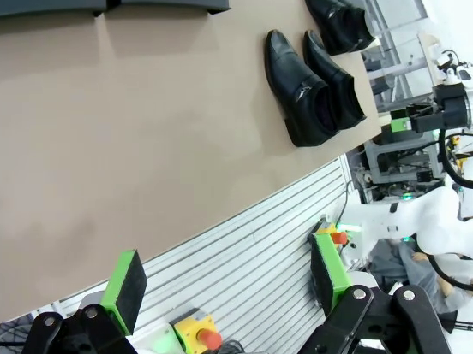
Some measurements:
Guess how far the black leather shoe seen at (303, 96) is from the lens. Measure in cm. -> 61.4
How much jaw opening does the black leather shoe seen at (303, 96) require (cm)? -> 10.4
